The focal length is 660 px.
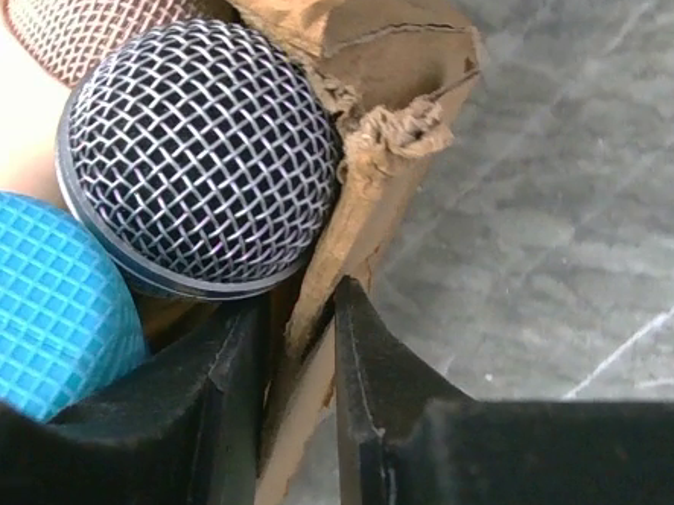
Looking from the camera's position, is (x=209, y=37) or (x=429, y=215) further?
(x=429, y=215)

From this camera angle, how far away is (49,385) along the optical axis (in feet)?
0.305

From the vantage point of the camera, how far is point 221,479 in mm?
78

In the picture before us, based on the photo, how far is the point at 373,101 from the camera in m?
0.135

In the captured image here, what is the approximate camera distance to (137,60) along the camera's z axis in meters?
0.113

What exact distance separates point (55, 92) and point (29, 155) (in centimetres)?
1.4

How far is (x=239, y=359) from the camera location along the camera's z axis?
98 millimetres

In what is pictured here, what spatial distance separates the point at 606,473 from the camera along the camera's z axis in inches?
1.27

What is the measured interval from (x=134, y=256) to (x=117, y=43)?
48mm

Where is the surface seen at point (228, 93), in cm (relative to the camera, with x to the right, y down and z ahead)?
(-1.9, -2.7, 11.2)

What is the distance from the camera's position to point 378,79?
0.444ft

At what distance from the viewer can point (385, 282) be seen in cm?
25.7

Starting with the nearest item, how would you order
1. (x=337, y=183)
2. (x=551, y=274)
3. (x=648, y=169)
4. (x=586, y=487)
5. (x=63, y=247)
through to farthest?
(x=586, y=487), (x=63, y=247), (x=337, y=183), (x=648, y=169), (x=551, y=274)

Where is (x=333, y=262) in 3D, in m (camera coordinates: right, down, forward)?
(-0.001, 0.002, 0.127)

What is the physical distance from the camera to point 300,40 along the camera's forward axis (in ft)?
0.382

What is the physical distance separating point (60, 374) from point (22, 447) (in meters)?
0.063

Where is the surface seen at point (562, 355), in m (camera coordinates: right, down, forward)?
(0.080, 0.036, 0.239)

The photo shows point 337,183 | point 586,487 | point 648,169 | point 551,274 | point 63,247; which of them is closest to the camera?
point 586,487

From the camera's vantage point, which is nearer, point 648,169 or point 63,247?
point 63,247

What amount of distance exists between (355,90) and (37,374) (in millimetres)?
76

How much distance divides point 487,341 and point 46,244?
18.0cm

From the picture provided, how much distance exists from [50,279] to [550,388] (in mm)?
194

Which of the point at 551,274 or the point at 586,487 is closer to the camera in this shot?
the point at 586,487
